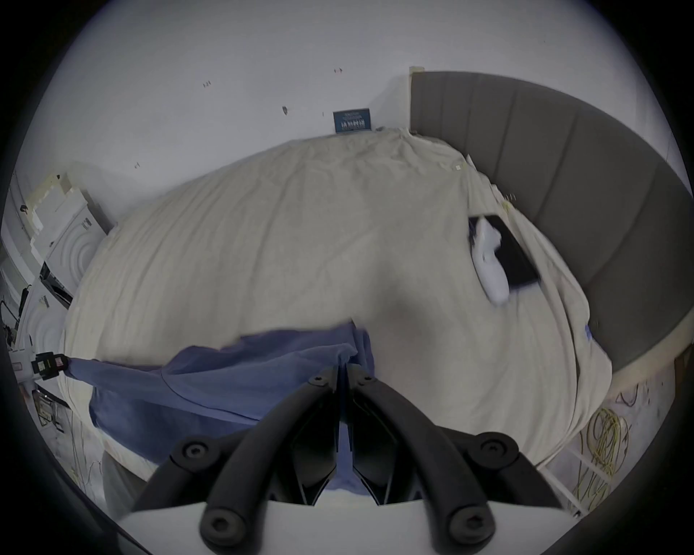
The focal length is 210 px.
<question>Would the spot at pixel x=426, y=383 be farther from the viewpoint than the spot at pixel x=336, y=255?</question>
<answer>No</answer>
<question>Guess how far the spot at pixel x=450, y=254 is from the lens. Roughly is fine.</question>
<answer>11 in</answer>
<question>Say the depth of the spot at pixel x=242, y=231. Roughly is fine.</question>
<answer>16 in</answer>
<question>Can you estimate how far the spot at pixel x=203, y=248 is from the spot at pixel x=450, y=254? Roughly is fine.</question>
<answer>19 in</answer>
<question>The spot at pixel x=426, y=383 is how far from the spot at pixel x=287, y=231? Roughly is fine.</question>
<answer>13 in</answer>
